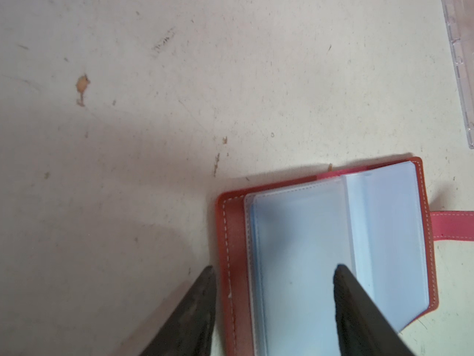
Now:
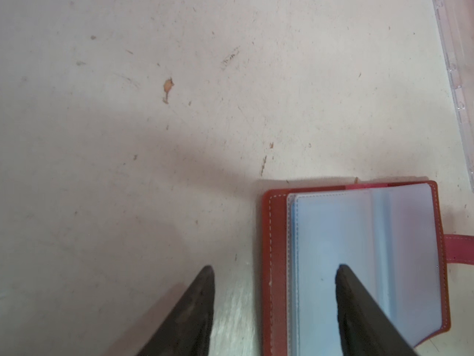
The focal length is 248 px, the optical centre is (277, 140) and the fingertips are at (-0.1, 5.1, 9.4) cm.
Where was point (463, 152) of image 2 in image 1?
[461, 108]
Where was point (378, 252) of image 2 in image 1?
[355, 242]
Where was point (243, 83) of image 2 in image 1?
[183, 71]
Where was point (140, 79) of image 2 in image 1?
[42, 79]
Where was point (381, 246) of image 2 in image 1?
[359, 236]
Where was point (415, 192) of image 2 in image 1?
[396, 171]
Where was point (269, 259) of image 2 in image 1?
[227, 270]
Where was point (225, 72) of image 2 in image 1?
[158, 60]
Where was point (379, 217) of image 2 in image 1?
[355, 205]
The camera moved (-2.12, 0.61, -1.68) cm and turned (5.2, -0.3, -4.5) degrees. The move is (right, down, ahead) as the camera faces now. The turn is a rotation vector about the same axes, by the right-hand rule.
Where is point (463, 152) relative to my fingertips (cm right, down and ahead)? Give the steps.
Match in image 1: (461, 108)
Lens distortion: small
Without the rotation = (461, 108) rotated by (-5.2, 0.3, 4.5) degrees = (463, 145)
Parallax in y = 145 - 152 = -7 px, too small to triangulate
Depth ≈ 24.3 cm
Right of the camera = (x - centre x) × depth / focal length = (463 - 277) × 24.3 / 248 = 18.2 cm
Down from the camera = (y - centre y) × depth / focal length = (152 - 140) × 24.3 / 248 = 1.2 cm
Offset = (right, down, depth) - fingertips = (18.2, 1.2, 24.3) - (-0.1, 5.1, 9.4) = (18.3, -3.9, 14.9) cm
Between the fingers? no
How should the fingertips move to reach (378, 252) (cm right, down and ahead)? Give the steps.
Match in image 1: (355, 242)
Lens distortion: small
Without the rotation = (355, 242) rotated by (-5.2, 0.3, 4.5) degrees = (350, 276)
Parallax in x = 350 - 378 = -28 px
Pixels from centre = 350 - 277 = 73 px
Depth = (focal length × move right - pixels from centre × move ahead) / parallax = (248 × (-2.12) - 73 × (-1.68)) / (-28) = (-525.76 - (-122.64)) / (-28) = -403.12 / (-28) = 14.4 cm
Right of the camera ≈ 5.9 cm
Down from the camera ≈ 6.0 cm
Offset = (right, down, depth) - fingertips = (5.9, 6.0, 14.4) - (-0.1, 5.1, 9.4) = (6.0, 0.9, 5.0) cm
Between the fingers? no
